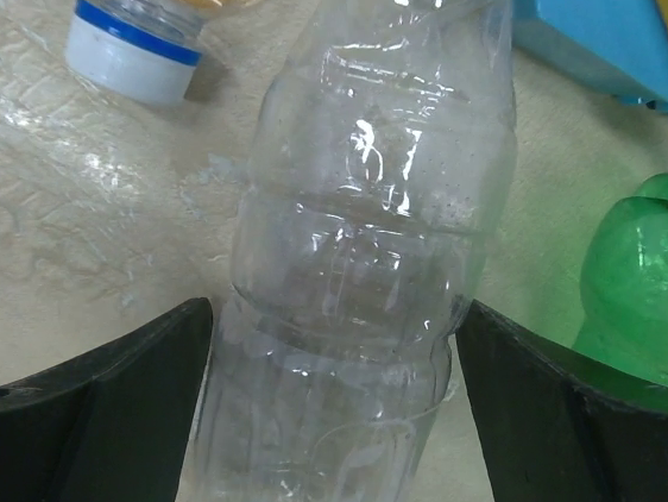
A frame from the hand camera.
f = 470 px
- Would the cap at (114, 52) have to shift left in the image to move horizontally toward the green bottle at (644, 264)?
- No.
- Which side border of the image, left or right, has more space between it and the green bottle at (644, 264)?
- Left.
